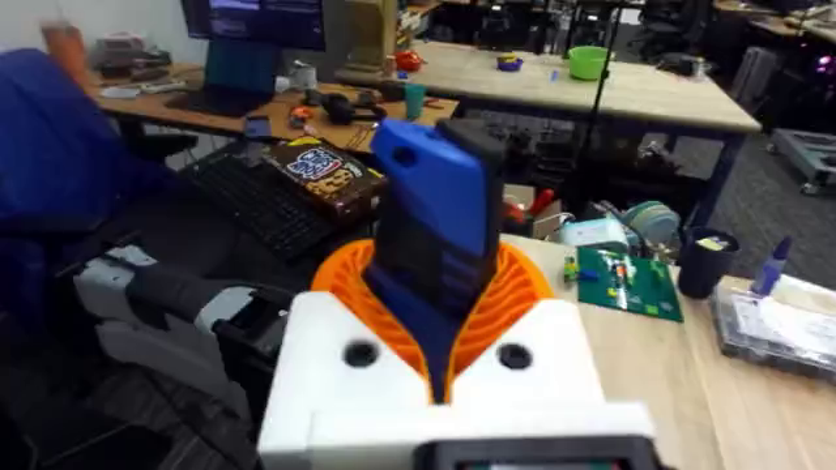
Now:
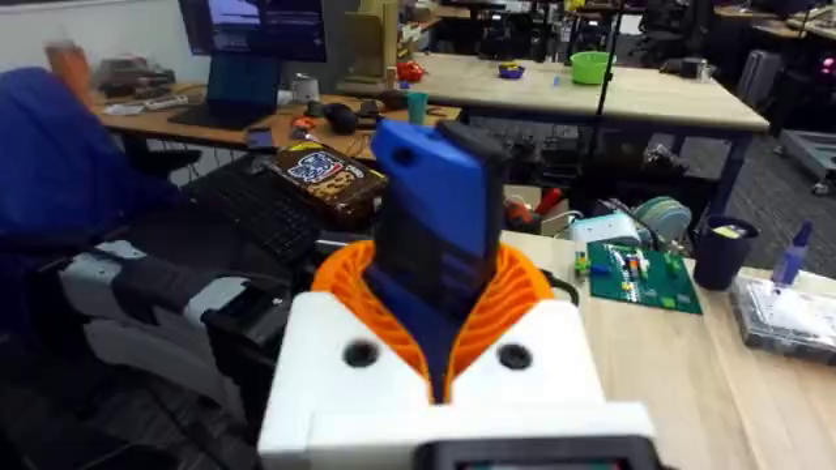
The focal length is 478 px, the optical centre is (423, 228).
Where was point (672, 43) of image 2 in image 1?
[670, 36]
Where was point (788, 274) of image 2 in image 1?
[766, 286]
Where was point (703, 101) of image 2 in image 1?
[697, 100]
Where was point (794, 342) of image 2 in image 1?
[767, 353]
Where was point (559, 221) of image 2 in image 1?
[551, 222]
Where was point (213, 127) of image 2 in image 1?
[211, 113]
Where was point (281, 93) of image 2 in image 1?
[279, 80]
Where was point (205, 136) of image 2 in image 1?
[203, 123]
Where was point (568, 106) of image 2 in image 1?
[565, 102]
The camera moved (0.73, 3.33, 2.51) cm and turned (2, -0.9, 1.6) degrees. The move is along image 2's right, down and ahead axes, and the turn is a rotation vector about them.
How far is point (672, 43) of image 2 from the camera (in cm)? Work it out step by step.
In image 1: (670, 36)
Lens distortion: small
Corrected for the turn = (670, 36) rotated by (-2, 0.9, -1.6) degrees = (671, 47)
Disparity in y = 47 - 43 = 4 px, too small to triangulate
Estimated depth ~ 559.3 cm
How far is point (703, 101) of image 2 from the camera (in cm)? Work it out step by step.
In image 1: (697, 100)
Lens distortion: small
Corrected for the turn = (697, 100) rotated by (-2, 0.9, -1.6) degrees = (701, 109)
Disparity in y = 109 - 101 = 8 px, too small to triangulate
Estimated depth ~ 217.0 cm
